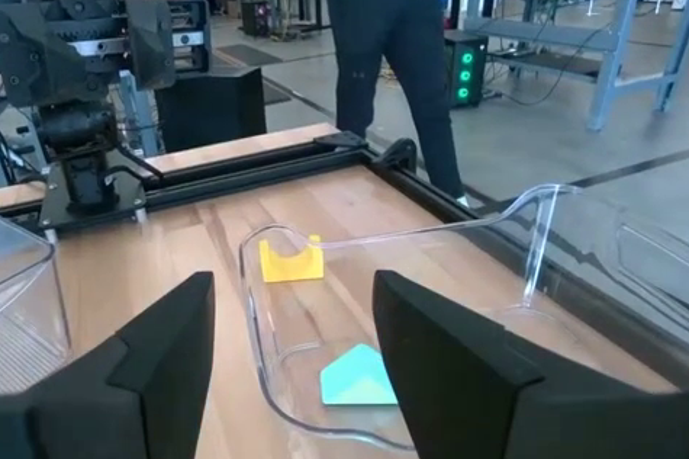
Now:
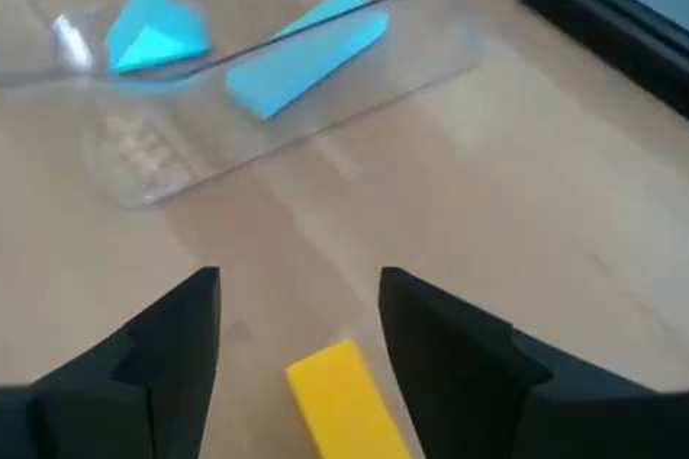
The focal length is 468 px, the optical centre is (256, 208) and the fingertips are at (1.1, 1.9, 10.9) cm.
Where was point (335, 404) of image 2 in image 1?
out of view
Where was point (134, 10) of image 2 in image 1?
[353, 359]
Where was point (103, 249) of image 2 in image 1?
out of view
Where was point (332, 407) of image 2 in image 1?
out of view
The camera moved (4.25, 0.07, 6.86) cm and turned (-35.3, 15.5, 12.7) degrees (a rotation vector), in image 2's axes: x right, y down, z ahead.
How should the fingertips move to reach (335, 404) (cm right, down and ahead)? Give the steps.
In image 1: out of view, so can't triangulate
Depth ~ 17.8 cm
Right of the camera = (x - centre x) * depth / focal length = (335 - 256) * 17.8 / 468 = 3.0 cm
Down from the camera = (y - centre y) * depth / focal length = (404 - 208) * 17.8 / 468 = 7.5 cm
From the fingertips = (right, down, depth) - fingertips = (3.0, 7.5, 17.8) - (1.1, 1.9, 10.9) = (1.9, 5.6, 6.9) cm
Is that point where the fingertips would close? no
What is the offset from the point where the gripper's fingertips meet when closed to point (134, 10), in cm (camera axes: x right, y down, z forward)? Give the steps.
In image 1: (353, 359)
Lens distortion: small
Corrected for the turn = (353, 359) rotated by (35.3, -15.5, -12.7) degrees = (220, 51)
Parallax in x = 220 - 134 = 86 px
Pixels from centre = 220 - 256 = -36 px
Depth = (focal length * move right - pixels from centre * move ahead) / parallax = (468 * 4.25 - (-36) * 6.86) / 86 = (1989 - (-246.96)) / 86 = 2235.96 / 86 = 26.0 cm
Right of the camera = (x - centre x) * depth / focal length = (134 - 256) * 26.0 / 468 = -6.8 cm
Down from the camera = (y - centre y) * depth / focal length = (10 - 208) * 26.0 / 468 = -11.0 cm
From the fingertips = (right, down, depth) - fingertips = (-6.8, -11.0, 26.0) - (1.1, 1.9, 10.9) = (-7.9, -12.9, 15.1) cm
Is that point where the fingertips would close? no
